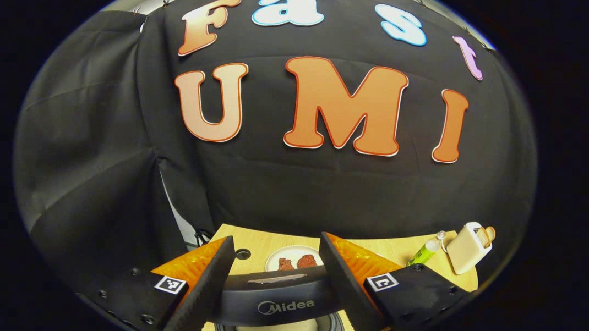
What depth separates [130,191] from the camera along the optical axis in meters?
0.496

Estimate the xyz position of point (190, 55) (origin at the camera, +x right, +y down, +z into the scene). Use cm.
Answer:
(-37.6, -48.2, 44.9)

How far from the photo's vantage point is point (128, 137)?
48.7cm

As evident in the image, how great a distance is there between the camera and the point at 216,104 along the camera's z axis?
53.7cm

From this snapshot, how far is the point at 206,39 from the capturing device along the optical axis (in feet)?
1.362

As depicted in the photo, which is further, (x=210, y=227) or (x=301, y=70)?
(x=210, y=227)

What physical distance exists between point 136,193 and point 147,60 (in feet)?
2.356

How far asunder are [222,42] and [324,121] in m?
0.474

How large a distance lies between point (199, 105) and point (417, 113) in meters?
0.765

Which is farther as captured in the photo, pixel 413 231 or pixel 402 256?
pixel 413 231

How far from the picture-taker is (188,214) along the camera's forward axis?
85.8 centimetres

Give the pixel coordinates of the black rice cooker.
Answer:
[272,295]

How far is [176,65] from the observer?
47.3cm

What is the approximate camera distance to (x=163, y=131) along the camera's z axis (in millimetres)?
630

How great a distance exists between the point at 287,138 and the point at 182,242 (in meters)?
1.007

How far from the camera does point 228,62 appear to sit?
0.457 metres

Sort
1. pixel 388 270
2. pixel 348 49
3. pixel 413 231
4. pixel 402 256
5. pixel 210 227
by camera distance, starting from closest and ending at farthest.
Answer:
1. pixel 388 270
2. pixel 348 49
3. pixel 402 256
4. pixel 413 231
5. pixel 210 227

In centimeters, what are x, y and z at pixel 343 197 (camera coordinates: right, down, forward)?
(17.9, 13.2, 61.3)
